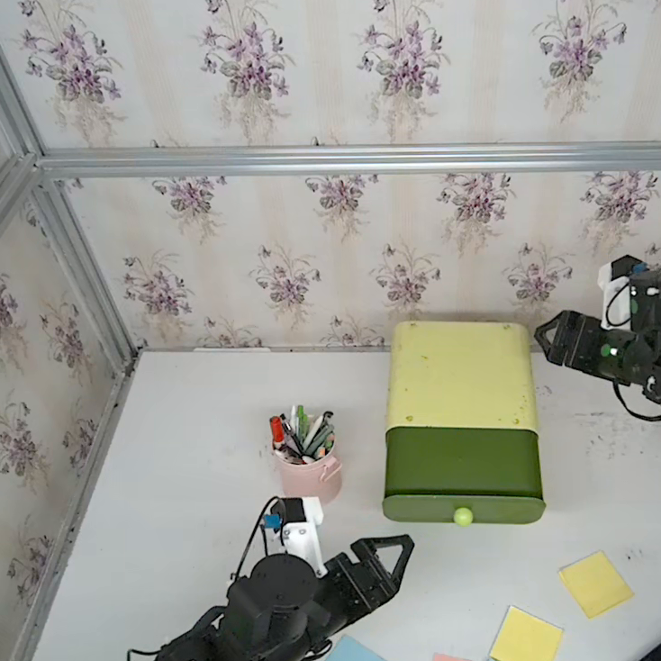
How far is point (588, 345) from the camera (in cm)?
78.2
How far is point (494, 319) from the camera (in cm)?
124.4
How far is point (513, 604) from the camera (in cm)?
90.9
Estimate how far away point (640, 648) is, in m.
0.880
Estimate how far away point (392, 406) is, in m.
0.869
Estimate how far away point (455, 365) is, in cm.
90.0
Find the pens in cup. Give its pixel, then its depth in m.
(296, 435), 0.984 m
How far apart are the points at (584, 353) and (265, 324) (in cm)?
65.9
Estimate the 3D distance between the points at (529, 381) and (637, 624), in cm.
36.2
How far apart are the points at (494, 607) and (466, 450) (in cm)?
22.8
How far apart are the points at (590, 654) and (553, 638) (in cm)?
5.1
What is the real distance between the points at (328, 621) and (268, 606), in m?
0.115
